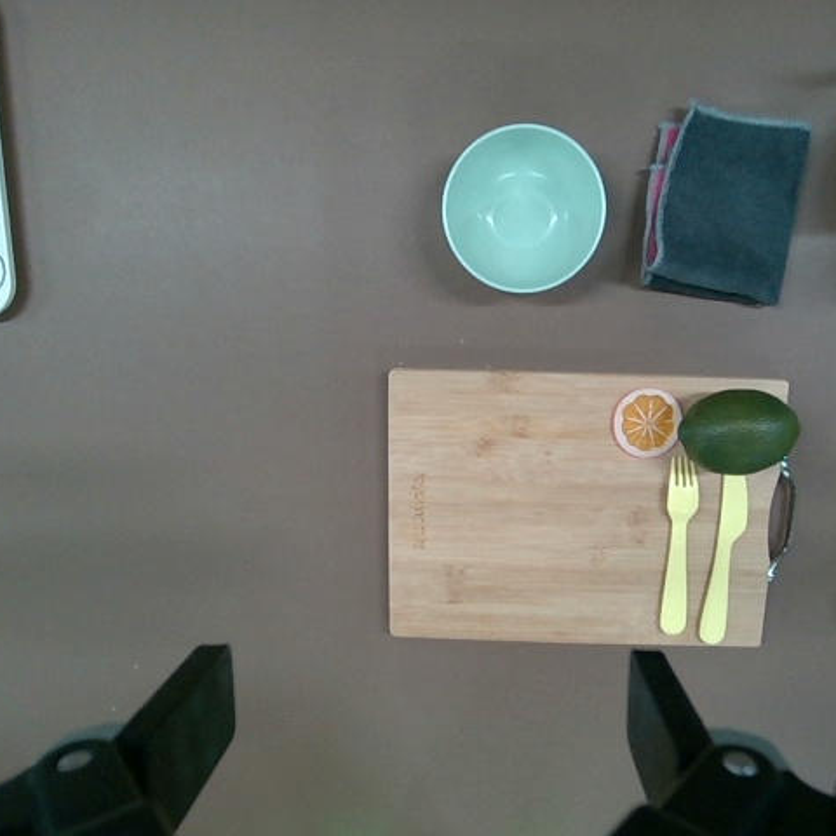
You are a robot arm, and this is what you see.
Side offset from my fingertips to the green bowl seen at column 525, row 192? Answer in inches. 1.9 in to the right.
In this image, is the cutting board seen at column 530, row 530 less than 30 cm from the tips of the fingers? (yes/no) No.
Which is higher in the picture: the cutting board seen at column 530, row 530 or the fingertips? The cutting board seen at column 530, row 530.
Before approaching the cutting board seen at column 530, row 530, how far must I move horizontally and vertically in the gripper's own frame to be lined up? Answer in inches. 2.2 in to the right; 3.2 in down.
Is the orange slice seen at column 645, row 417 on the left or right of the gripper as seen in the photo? Right.
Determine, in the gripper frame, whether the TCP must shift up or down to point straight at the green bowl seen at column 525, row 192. Up.
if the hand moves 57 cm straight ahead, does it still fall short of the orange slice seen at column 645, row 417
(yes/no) No.
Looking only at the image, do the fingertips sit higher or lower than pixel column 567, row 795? Higher.
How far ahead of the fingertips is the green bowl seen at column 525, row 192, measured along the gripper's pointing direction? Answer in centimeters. 39.1 cm.
